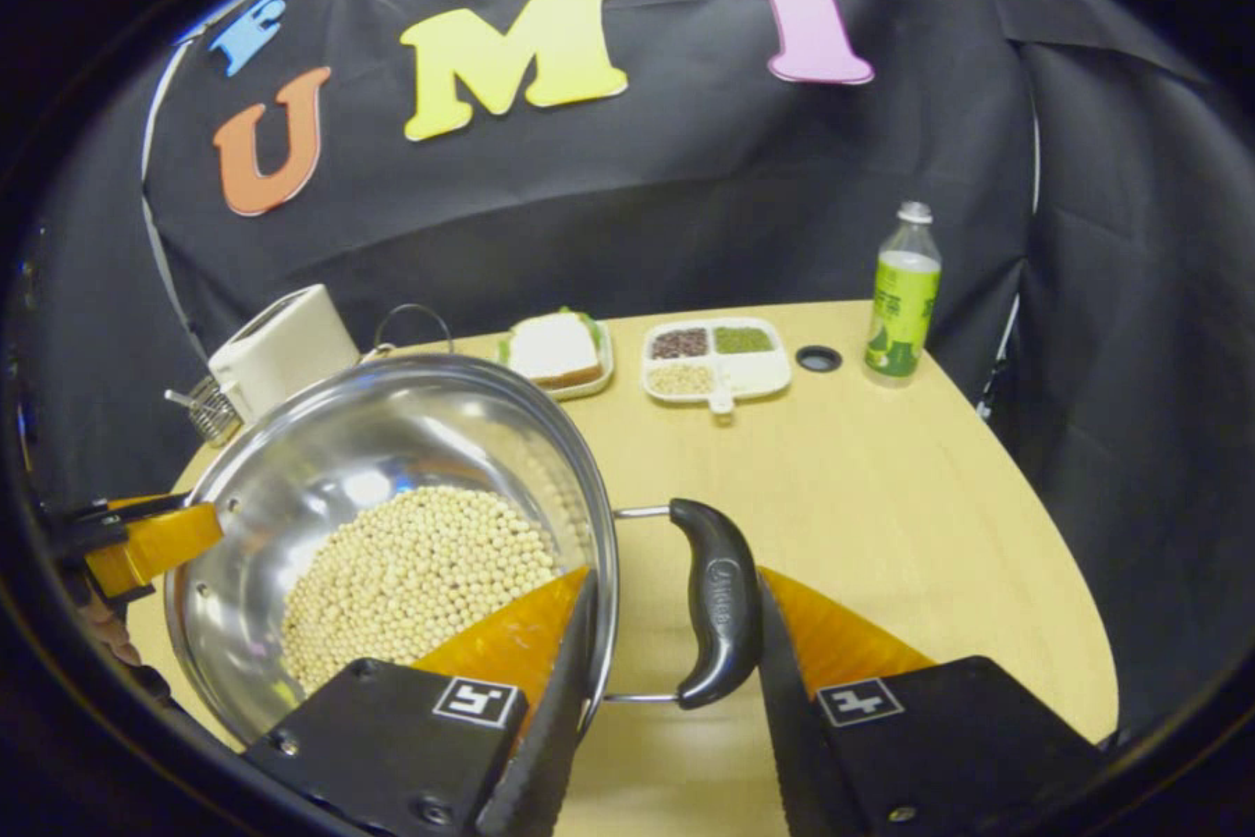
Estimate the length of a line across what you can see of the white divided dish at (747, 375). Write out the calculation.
Actual size: about 16.3 cm
Opposite edges: (642, 372), (788, 360)
Size in the image = sqrt((788 - 642)^2 + (372 - 360)^2) = 146 px
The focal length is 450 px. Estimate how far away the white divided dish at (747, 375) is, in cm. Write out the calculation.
Distance from the camera = focal length * actual size / size in the image = 450 * 16.3 / 146 = 50.2 cm
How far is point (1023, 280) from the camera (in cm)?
63.7
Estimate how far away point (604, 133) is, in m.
0.563
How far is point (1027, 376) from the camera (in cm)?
68.5
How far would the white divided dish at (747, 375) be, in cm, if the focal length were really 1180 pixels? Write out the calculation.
Distance from the camera = focal length * actual size / size in the image = 1180 * 16.3 / 146 = 131.7 cm
